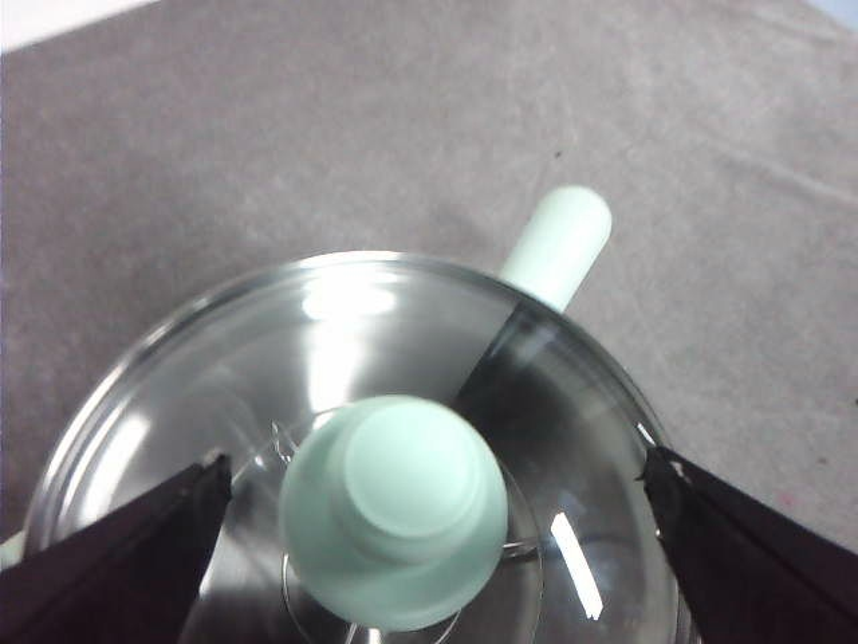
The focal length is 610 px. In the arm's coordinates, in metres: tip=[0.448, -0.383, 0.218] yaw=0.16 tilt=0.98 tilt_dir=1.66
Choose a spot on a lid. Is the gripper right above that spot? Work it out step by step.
Lid: pixel (251, 368)
Where the gripper would land: (444, 468)
Gap right in the picture ~ -0.052 m
Gap up in the picture ~ 0.044 m
Picture right, in the arm's axes = (cos(yaw), sin(yaw)) = (cos(0.16), sin(0.16)) = (0.987, 0.159)
Picture up, in the arm's axes = (-sin(yaw), cos(yaw)) = (-0.159, 0.987)
Move = gap right * picture right + gap up * picture up = -0.052 * (0.987, 0.159) + 0.044 * (-0.159, 0.987) = (-0.058, 0.035) m
New position = tip + move = (0.448, -0.383) + (-0.058, 0.035) = (0.390, -0.348) m
Distance to move = sqrt((-0.058)**2 + 0.035**2) = 0.068 m
Lined up (within 0.02 m)? 0.068 >= 0.02, so no
